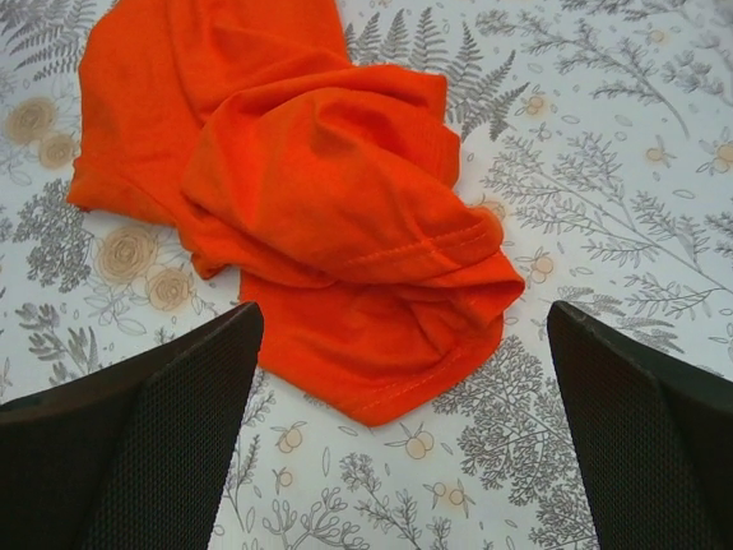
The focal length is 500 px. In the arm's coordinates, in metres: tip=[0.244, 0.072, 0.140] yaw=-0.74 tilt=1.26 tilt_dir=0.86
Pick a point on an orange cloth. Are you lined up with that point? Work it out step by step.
Orange cloth: at (301, 167)
Going straight down, the gripper lands at: (431, 372)
Gap right in the picture ~ -0.061 m
Gap up in the picture ~ 0.095 m
Picture right, in the arm's axes = (cos(yaw), sin(yaw)) = (cos(-0.74), sin(-0.74)) = (0.738, -0.674)
Picture up, in the arm's axes = (-sin(yaw), cos(yaw)) = (0.674, 0.738)
Move = gap right * picture right + gap up * picture up = -0.061 * (0.738, -0.674) + 0.095 * (0.674, 0.738) = (0.019, 0.111) m
Goal = tip + move = (0.244, 0.072) + (0.019, 0.111) = (0.263, 0.183) m
Distance to move = sqrt(0.019**2 + 0.111**2) = 0.113 m
Lined up (within 0.02 m)? 0.113 >= 0.02, so no
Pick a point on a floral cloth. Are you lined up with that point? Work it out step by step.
Floral cloth: at (635, 151)
Going straight down, the gripper lands at: (431, 372)
Gap right in the picture ~ 0.125 m
Gap up in the picture ~ 0.129 m
Picture right, in the arm's axes = (cos(yaw), sin(yaw)) = (cos(-0.74), sin(-0.74)) = (0.738, -0.674)
Picture up, in the arm's axes = (-sin(yaw), cos(yaw)) = (0.674, 0.738)
Move = gap right * picture right + gap up * picture up = 0.125 * (0.738, -0.674) + 0.129 * (0.674, 0.738) = (0.179, 0.011) m
Goal = tip + move = (0.244, 0.072) + (0.179, 0.011) = (0.423, 0.083) m
Distance to move = sqrt(0.179**2 + 0.011**2) = 0.179 m
Lined up (within 0.02 m)? 0.179 >= 0.02, so no
